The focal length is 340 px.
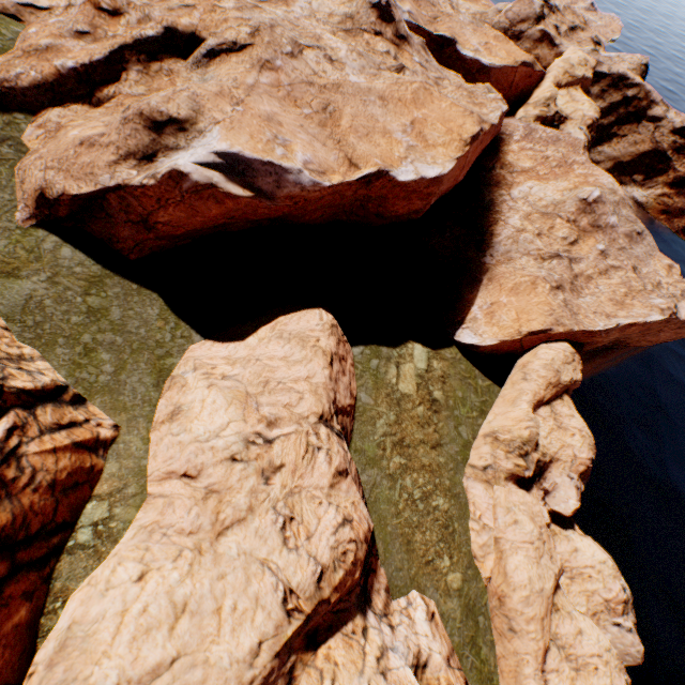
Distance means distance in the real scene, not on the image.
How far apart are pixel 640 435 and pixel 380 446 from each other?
26.3 metres

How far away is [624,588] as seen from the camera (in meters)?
21.9

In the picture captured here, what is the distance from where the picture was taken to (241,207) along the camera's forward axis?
17.4 metres

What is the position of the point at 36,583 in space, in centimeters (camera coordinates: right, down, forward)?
(-901, 712, 1010)

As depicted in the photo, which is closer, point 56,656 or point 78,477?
point 56,656

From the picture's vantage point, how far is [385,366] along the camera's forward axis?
75.6 ft

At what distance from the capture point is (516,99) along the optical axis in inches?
1855

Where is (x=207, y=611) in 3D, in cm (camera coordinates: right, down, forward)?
(-447, 888, 1130)

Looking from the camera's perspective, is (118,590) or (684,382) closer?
(118,590)

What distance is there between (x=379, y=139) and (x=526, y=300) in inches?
652

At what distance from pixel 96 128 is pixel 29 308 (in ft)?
32.2

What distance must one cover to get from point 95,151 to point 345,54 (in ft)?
67.7

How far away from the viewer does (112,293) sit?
1662cm

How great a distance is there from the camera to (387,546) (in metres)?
17.3

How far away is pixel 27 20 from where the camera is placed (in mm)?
19672

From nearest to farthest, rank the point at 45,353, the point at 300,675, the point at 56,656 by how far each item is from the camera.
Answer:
the point at 56,656, the point at 300,675, the point at 45,353

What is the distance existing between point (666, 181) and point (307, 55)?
56.4 metres

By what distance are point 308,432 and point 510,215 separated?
30528mm

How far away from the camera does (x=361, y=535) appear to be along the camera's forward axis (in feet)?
46.4

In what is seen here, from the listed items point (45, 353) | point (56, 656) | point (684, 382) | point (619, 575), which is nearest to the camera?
point (56, 656)

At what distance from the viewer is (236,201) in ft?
55.7

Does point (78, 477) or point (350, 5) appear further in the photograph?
point (350, 5)

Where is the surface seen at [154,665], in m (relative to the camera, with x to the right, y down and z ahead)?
(-5.48, 9.41, 9.99)
